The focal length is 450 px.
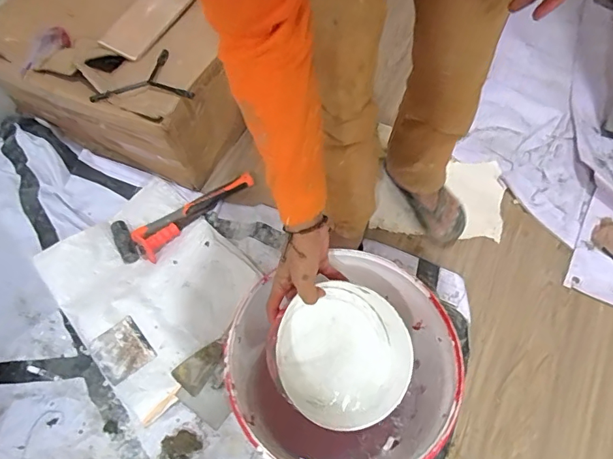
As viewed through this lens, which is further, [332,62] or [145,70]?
[145,70]

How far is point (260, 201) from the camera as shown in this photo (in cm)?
110.3

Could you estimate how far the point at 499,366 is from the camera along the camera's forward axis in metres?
0.937

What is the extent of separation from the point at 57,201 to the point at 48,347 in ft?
1.180

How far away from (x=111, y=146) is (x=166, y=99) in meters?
0.256

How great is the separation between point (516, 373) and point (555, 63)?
0.903m

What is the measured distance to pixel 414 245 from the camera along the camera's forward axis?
3.521 feet

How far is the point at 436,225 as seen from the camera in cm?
103.7

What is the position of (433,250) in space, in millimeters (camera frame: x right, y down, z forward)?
(295, 48, 1077)

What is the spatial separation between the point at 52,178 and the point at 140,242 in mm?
306

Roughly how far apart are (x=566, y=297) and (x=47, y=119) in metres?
1.360

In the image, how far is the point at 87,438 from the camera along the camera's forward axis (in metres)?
0.848

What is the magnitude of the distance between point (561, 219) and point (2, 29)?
1.404m

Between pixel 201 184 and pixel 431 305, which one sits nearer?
pixel 431 305

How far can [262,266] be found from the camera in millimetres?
1017

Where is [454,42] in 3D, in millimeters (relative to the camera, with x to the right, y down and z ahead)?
(190, -242, 600)

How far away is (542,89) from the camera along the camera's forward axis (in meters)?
1.289

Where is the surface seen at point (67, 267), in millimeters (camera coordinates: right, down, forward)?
(-527, 84, 965)

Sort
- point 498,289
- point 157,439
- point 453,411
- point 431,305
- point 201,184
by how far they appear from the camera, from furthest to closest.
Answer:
1. point 201,184
2. point 498,289
3. point 157,439
4. point 431,305
5. point 453,411

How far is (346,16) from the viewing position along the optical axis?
1.820 feet

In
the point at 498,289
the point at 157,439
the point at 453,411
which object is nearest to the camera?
the point at 453,411

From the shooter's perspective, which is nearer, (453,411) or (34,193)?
(453,411)

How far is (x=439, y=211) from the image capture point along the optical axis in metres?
1.042
